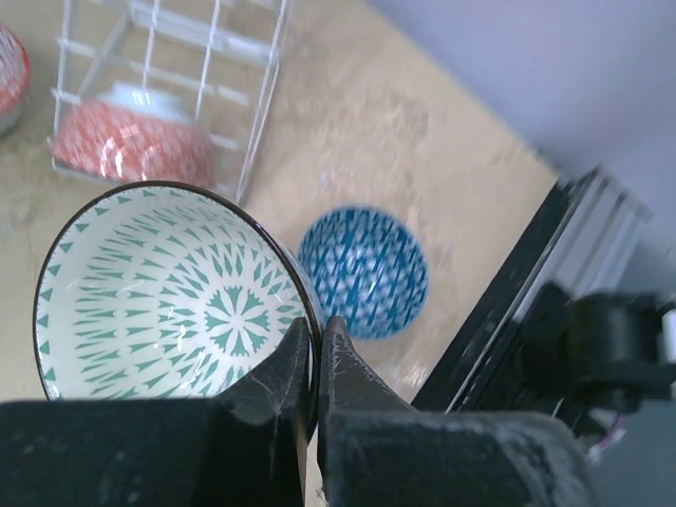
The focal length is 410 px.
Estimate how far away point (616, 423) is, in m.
0.417
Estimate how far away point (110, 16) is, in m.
0.422
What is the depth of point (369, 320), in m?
0.369
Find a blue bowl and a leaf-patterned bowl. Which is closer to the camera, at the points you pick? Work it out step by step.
Blue bowl: pixel (362, 259), depth ≈ 39.5 cm
Leaf-patterned bowl: pixel (165, 295), depth ≈ 18.4 cm
Depths: 18.4 < 39.5
Closer: leaf-patterned bowl
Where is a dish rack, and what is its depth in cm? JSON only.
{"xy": [161, 21], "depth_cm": 43.5}
